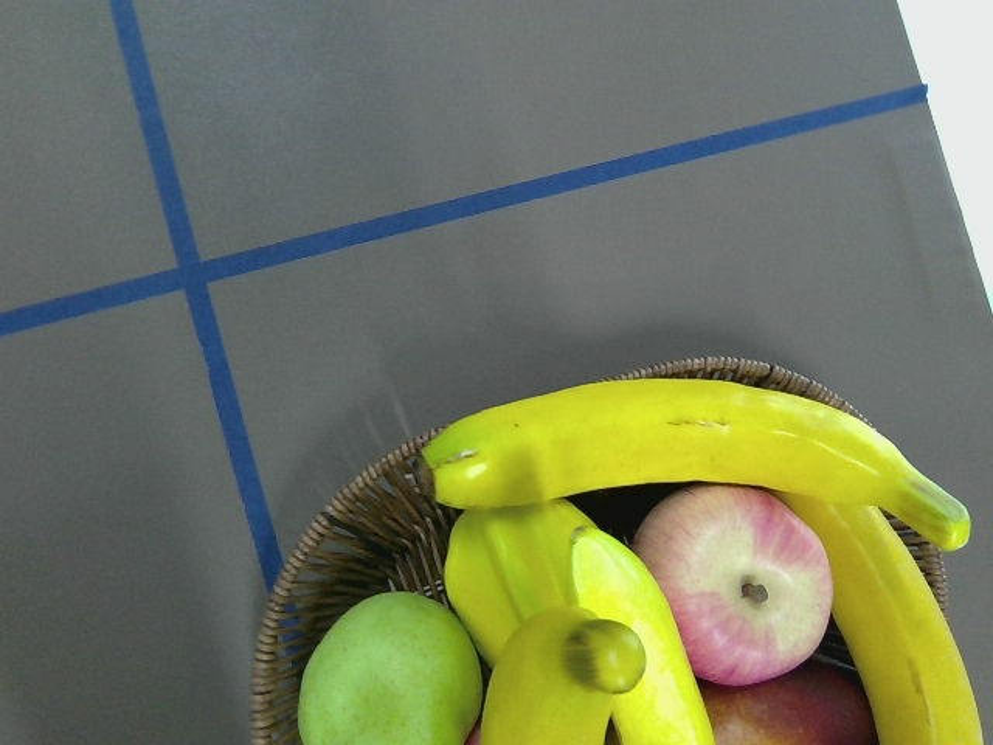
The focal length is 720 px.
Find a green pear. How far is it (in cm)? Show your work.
Location: (391, 675)
Edge pixels: (306, 668), (480, 668)
Span in pixels = 480 - 306 = 174 px
Physical span ≈ 6.4 cm
Depth = focal length * physical span / span in pixels = 720 * 6.4 / 174 = 26.5 cm
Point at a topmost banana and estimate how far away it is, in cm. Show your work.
Location: (612, 433)
Edge pixels: (444, 431), (919, 473)
Span in pixels = sqrt((919 - 444)^2 + (473 - 431)^2) = 477 px
Physical span ≈ 18.0 cm
Depth = focal length * physical span / span in pixels = 720 * 18.0 / 477 = 27.2 cm
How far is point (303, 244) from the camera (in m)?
0.334
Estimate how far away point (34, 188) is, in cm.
31.6
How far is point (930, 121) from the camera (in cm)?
39.8
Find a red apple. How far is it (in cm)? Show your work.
Location: (739, 567)
Edge pixels: (698, 486), (788, 669)
Span in pixels = sqrt((788 - 698)^2 + (669 - 486)^2) = 204 px
Physical span ≈ 7.9 cm
Depth = focal length * physical span / span in pixels = 720 * 7.9 / 204 = 27.9 cm
